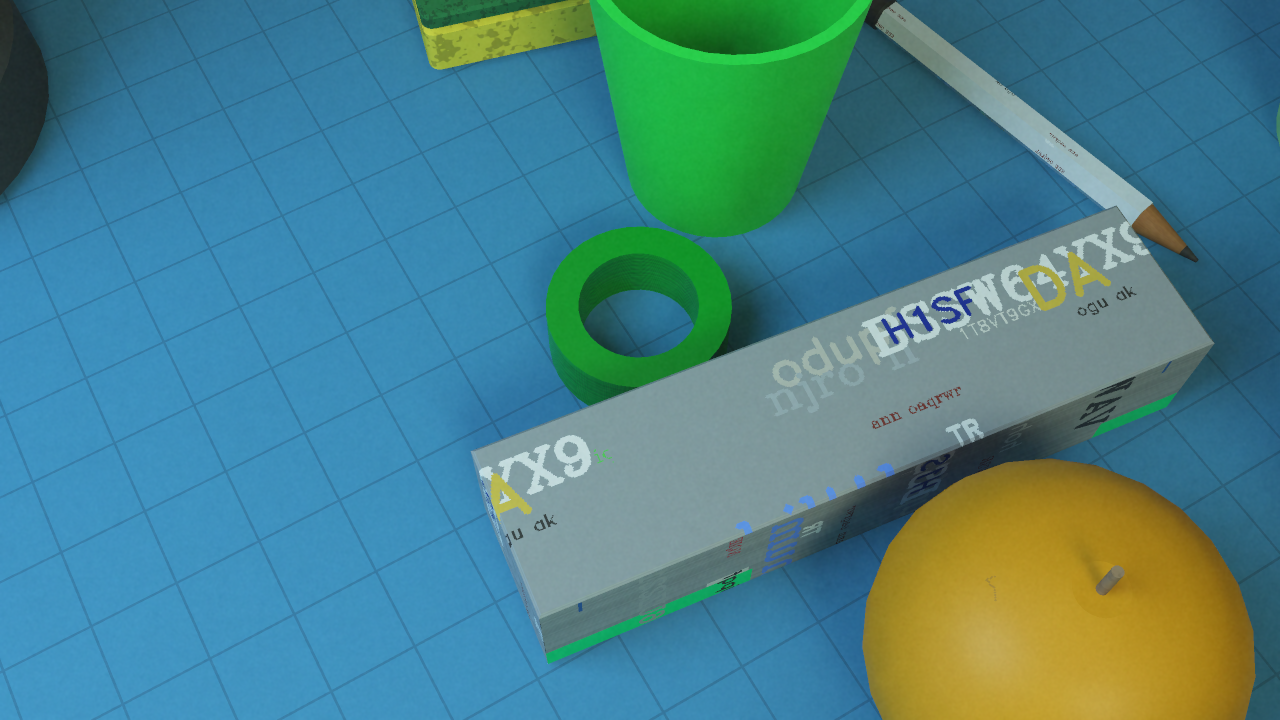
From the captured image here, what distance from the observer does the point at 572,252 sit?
0.377 metres

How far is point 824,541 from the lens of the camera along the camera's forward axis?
351mm

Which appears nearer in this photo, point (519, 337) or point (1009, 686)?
point (1009, 686)

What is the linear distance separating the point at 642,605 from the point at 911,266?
0.432ft

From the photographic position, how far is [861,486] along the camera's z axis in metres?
0.326

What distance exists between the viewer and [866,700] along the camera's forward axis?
0.339 metres

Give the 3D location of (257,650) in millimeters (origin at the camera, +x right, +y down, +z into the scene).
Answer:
(-94, 72, 345)

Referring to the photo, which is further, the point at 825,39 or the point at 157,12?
the point at 157,12

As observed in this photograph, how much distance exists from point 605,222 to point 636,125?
0.155 ft

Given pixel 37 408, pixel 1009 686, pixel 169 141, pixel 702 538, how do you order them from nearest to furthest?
1. pixel 1009 686
2. pixel 702 538
3. pixel 37 408
4. pixel 169 141

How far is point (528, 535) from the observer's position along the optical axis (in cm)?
32.0

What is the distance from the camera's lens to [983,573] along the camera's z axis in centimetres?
28.1

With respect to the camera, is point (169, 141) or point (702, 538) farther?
point (169, 141)

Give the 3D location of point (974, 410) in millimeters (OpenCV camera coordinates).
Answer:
(80, 12, 335)

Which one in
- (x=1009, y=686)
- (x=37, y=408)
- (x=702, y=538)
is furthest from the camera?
(x=37, y=408)

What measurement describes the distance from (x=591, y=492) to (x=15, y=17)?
0.745ft

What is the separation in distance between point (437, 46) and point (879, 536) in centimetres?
19.5

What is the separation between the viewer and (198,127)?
421 millimetres

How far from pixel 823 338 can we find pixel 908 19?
0.135m

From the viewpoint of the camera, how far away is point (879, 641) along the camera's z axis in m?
0.298

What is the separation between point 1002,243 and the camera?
1.318ft

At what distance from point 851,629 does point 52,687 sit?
197 millimetres

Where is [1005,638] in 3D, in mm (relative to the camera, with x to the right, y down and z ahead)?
(72, 55, 273)
